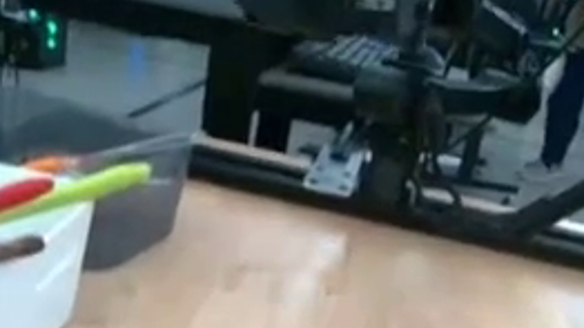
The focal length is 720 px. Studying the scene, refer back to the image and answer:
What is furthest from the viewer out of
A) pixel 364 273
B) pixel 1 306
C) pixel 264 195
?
pixel 264 195

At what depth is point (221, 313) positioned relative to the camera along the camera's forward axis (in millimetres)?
488

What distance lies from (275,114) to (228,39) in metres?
0.130

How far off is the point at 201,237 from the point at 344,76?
1.915 feet

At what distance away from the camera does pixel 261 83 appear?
1.104 meters

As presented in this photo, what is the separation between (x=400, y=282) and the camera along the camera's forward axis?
59.4cm

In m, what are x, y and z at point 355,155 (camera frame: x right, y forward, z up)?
(0.077, 0.873, 0.009)

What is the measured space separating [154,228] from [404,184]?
28.1 cm

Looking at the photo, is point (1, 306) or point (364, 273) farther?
point (364, 273)

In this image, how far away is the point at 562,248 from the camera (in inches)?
27.99

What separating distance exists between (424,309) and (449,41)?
28.8 cm

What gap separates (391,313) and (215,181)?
0.946 feet

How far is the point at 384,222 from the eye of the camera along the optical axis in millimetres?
732

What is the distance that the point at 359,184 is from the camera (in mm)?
757

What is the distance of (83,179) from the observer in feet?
1.384

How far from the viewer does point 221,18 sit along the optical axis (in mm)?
1096

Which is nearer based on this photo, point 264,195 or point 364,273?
point 364,273

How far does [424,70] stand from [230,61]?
45.9 centimetres

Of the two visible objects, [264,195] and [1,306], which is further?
[264,195]

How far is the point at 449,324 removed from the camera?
534 mm

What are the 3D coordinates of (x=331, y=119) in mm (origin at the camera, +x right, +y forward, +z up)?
(60, 1112, 65)

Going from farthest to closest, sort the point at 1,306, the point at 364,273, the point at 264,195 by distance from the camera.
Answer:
the point at 264,195 > the point at 364,273 > the point at 1,306

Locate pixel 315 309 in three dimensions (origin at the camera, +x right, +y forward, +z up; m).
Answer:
(0.017, 0.520, -0.106)
